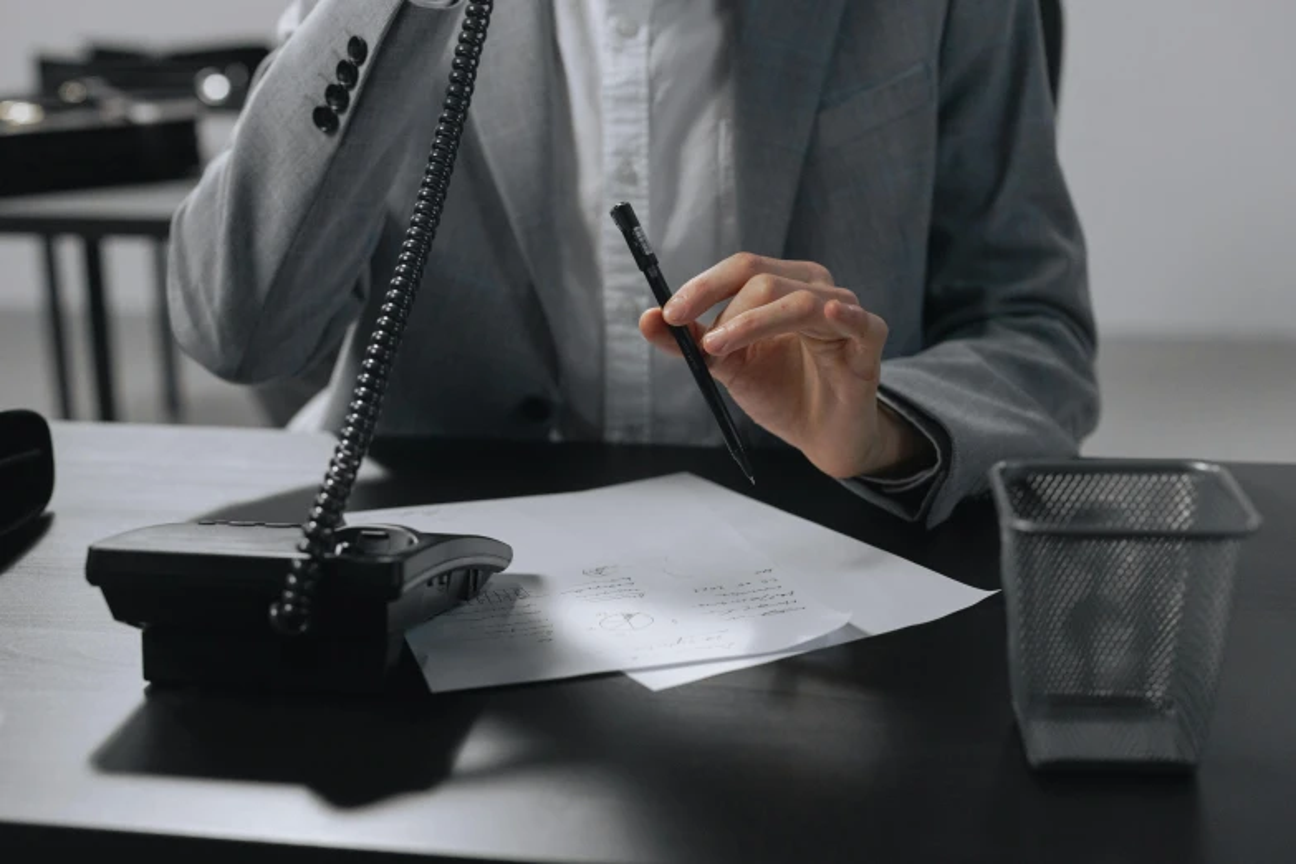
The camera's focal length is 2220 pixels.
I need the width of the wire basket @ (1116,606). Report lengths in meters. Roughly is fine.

0.08 meters

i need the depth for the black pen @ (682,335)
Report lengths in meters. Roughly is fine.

1.01 meters

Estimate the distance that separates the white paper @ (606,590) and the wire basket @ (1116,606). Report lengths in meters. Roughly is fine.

0.24 meters

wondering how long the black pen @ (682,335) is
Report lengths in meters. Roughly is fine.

0.14 meters

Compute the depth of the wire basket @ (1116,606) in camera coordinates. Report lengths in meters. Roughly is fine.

0.81 meters

